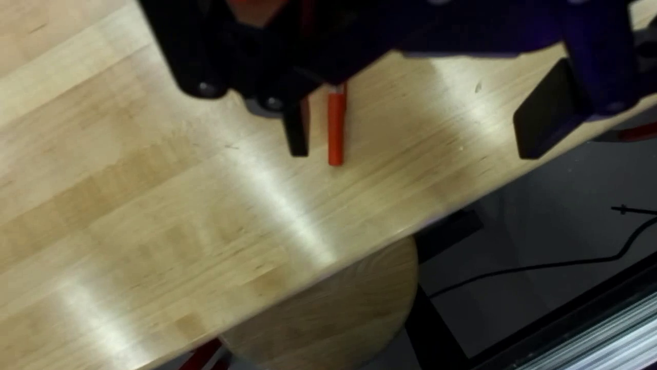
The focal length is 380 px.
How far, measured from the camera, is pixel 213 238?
0.230 meters

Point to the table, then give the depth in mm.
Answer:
(128, 221), 228 mm

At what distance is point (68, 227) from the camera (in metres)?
0.227

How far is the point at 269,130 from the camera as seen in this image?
8.85 inches

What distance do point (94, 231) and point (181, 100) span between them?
0.313 ft

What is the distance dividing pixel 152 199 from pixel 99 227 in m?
0.037

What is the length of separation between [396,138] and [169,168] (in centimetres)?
13.8

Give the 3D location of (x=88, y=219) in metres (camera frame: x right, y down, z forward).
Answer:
(-0.146, 0.020, 0.228)

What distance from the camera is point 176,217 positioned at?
0.751 feet

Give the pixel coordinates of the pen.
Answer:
(336,128)

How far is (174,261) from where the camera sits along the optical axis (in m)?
0.231

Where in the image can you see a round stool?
[349, 309]

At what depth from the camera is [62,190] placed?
22.6 cm

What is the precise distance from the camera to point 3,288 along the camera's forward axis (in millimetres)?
229

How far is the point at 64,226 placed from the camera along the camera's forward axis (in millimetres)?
227

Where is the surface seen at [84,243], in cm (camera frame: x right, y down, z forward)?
(-14.9, 3.5, 22.9)
